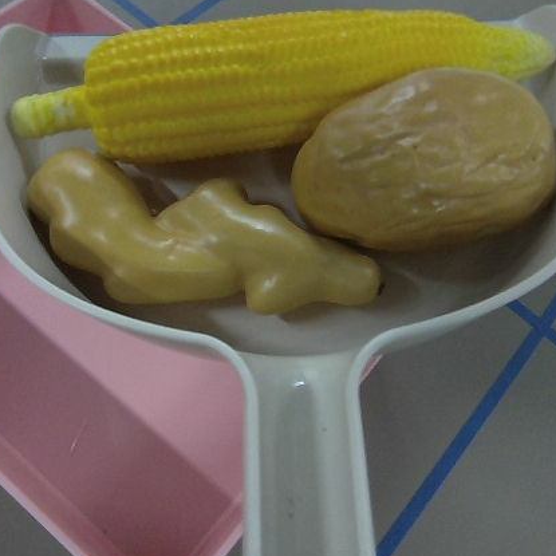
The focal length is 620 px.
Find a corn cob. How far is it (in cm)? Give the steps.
Pixel: (174, 93)
Edges: (12, 110), (553, 50)
Size in the image = sqrt((553 - 12)^2 + (110 - 50)^2) = 544 px
Physical size ≈ 18.8 cm
Depth = focal length * physical size / size in the image = 620 * 18.8 / 544 = 21.4 cm
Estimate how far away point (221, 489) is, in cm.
38.1
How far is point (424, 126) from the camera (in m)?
0.19
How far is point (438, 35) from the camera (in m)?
0.21
